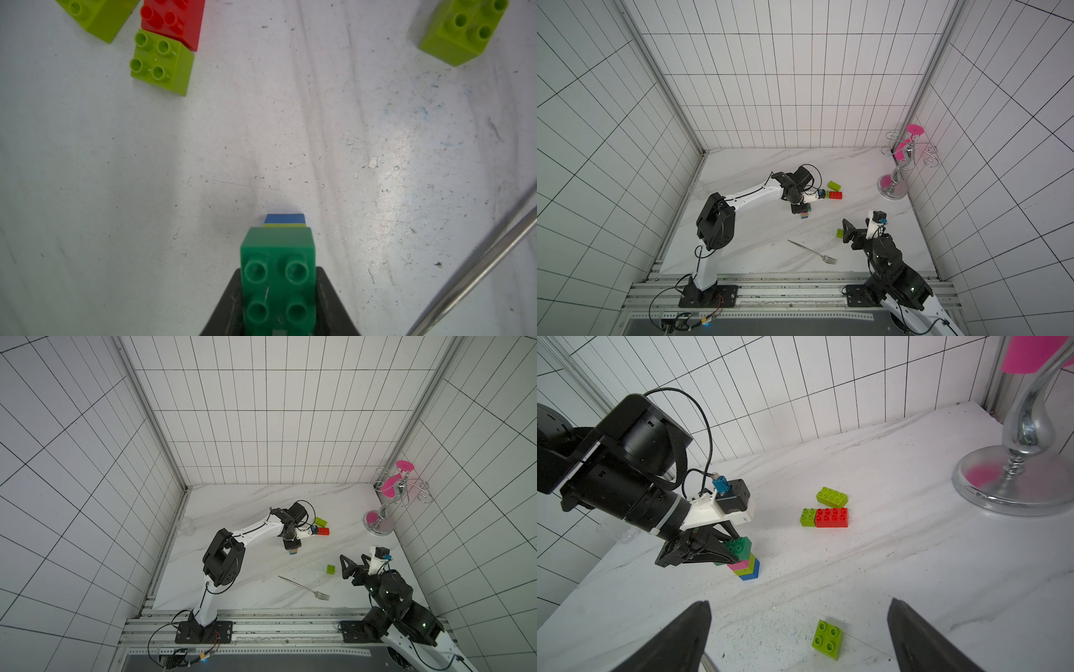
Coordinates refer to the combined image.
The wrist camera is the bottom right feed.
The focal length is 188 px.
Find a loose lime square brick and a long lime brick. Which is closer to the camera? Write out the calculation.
Loose lime square brick: at (827, 638), depth ~ 24.4 cm
Long lime brick: at (831, 496), depth ~ 41.2 cm
Depths: 24.4 < 41.2
Answer: loose lime square brick
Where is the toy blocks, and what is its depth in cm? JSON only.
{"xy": [746, 566], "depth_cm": 32.7}
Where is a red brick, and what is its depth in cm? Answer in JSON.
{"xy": [830, 518], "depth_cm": 37.4}
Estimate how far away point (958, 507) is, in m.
0.326
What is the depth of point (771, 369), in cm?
53.8
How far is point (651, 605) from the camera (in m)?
0.397
